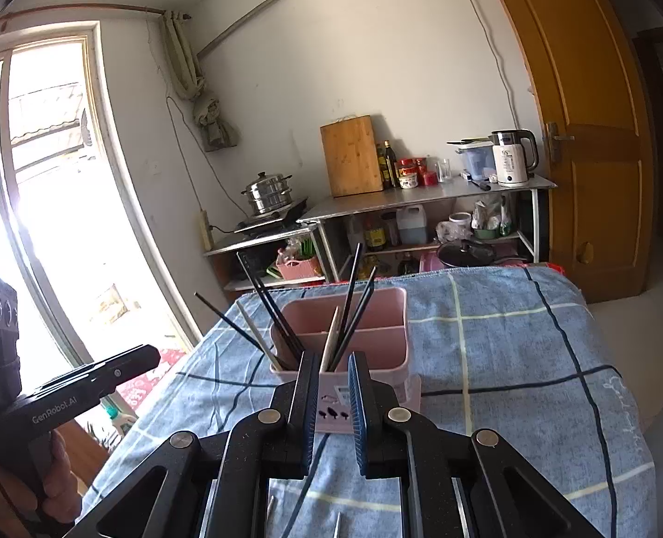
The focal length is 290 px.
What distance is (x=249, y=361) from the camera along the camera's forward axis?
0.484 metres

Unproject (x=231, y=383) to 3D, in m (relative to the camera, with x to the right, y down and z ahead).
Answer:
(-0.173, 0.195, 0.445)

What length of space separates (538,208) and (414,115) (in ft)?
2.705

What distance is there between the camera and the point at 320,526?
198 millimetres

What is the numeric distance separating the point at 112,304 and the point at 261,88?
3590 mm

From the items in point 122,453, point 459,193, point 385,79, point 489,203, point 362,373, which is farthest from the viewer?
point 385,79

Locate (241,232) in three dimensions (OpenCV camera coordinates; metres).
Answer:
(-0.483, -0.199, 1.492)

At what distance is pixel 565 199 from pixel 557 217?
4.01 inches

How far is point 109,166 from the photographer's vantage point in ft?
3.580

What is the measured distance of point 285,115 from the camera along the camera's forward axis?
1.583 meters

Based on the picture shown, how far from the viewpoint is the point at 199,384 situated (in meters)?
0.462

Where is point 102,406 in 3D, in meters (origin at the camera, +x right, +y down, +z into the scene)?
(-1.122, 0.642, 0.935)

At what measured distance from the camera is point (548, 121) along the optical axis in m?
0.870

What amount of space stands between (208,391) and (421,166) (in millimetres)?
1465

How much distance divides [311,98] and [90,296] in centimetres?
365.1

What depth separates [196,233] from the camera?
60.66 inches

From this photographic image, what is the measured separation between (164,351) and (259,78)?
2.178 meters

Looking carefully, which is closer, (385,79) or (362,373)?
(362,373)

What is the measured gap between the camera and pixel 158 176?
1.306 metres

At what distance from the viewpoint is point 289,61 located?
4.614 feet

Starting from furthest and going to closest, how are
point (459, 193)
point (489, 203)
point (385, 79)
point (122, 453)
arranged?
1. point (385, 79)
2. point (489, 203)
3. point (459, 193)
4. point (122, 453)

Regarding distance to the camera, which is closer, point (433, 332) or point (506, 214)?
point (433, 332)

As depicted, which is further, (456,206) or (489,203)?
(456,206)
